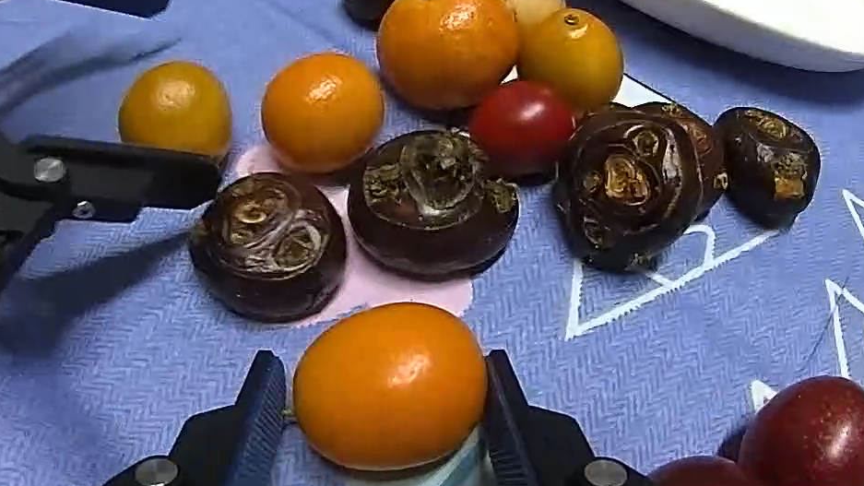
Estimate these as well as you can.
1. Width across the orange tomato at (392, 386), please. In m, please. Tell me briefly.
0.039 m, roughly.
2. Could you check which is nearer to the camera, the small red fruit at (520, 124) or the orange tomato at (392, 386)? Answer in a sentence.
The orange tomato is in front.
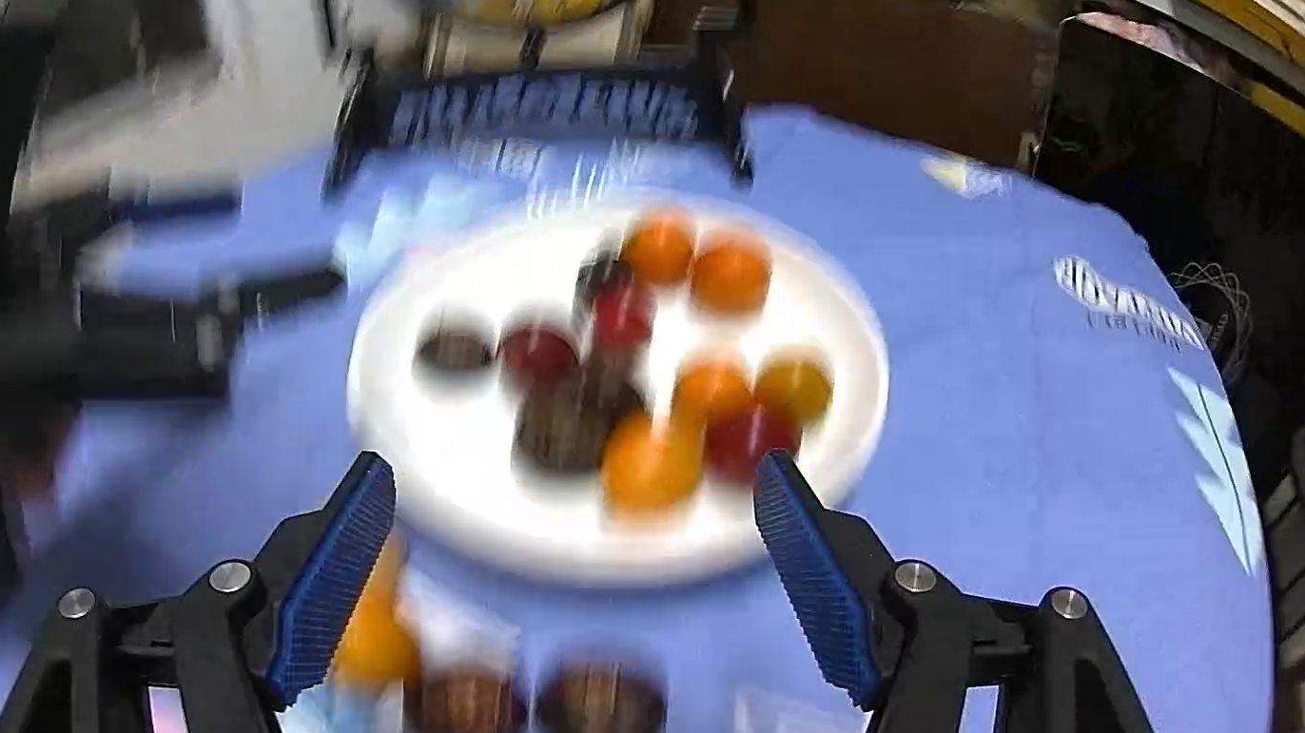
3. Width across the orange at (659, 244), please. In m, please. Tell me briefly.
0.040 m, roughly.
4. Could you check which is nearer to the camera, the white plate or the orange at (659, 244)? Answer in a sentence.
The white plate is in front.
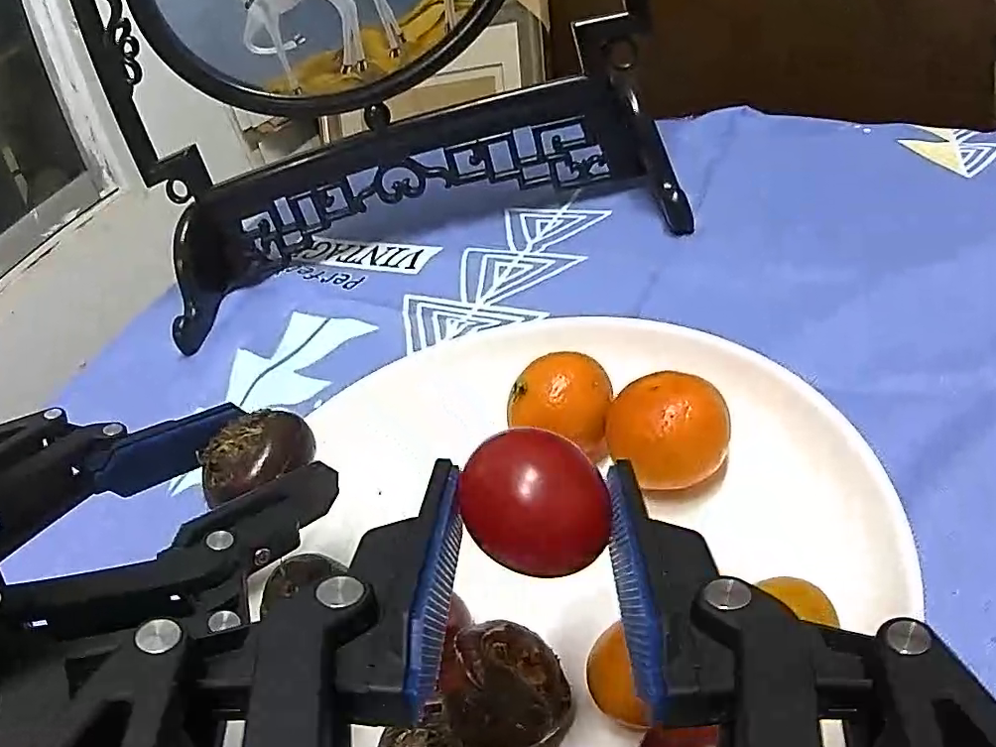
5. Width across the glossy red round fruit at (532, 500), please. In m, please. Tell me briefly.
0.026 m, roughly.
6. Could you check which is nearer to the camera, the black carved stand at (565, 133) or the orange at (665, 420)? Answer in a sentence.
The orange is in front.
